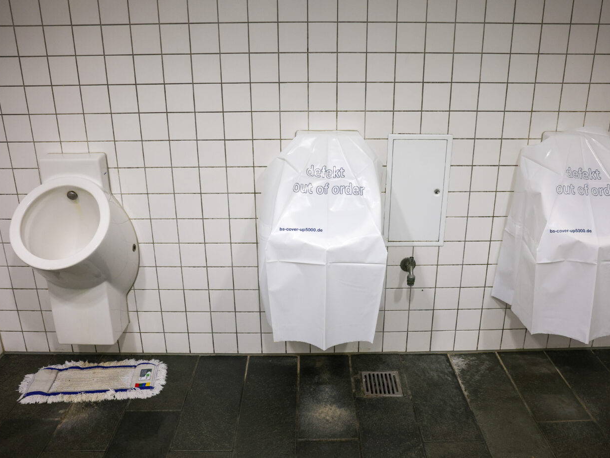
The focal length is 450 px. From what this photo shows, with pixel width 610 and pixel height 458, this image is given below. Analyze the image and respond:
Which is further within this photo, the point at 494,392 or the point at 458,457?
the point at 494,392

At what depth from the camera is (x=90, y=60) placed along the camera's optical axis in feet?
6.54

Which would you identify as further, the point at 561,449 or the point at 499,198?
the point at 499,198

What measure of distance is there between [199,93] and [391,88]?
858 mm

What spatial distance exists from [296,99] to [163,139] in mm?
635

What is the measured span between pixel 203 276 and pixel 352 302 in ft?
2.97

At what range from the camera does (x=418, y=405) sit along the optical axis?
2.02m

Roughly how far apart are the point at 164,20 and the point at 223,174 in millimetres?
696

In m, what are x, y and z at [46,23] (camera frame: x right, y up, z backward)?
(-1.11, 0.88, -1.96)

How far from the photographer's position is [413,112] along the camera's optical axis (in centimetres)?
202

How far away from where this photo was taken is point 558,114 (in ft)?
6.65

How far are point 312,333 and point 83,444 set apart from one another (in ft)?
3.44

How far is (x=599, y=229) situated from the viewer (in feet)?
5.96

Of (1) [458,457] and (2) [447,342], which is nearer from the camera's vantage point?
(1) [458,457]

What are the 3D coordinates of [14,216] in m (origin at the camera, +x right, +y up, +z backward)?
(-1.20, 0.05, -1.89)

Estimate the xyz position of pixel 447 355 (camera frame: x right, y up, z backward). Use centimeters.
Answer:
(76, -68, -237)

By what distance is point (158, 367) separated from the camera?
2.30 meters

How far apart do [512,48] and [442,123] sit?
1.41 ft

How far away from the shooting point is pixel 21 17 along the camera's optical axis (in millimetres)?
1958

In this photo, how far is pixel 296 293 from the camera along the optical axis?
171 cm

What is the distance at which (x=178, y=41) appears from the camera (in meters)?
1.95
